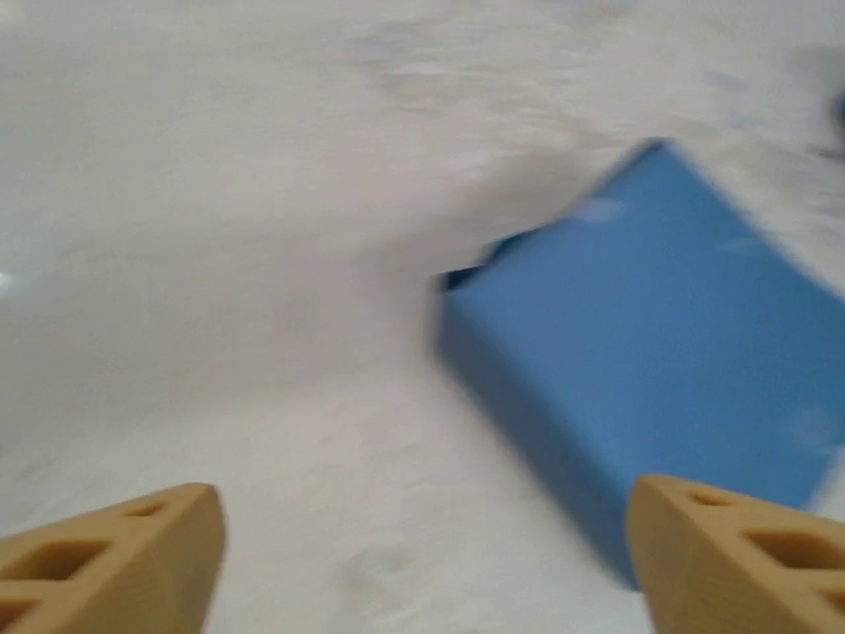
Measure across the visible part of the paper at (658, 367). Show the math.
Real size ≈ 15.4 cm
Edges: (532, 467), (791, 263)
Apparent size = √((791 - 532)² + (467 - 263)²) = 330 px
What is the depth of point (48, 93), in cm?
30.0
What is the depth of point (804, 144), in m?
0.38
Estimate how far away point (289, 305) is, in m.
0.28
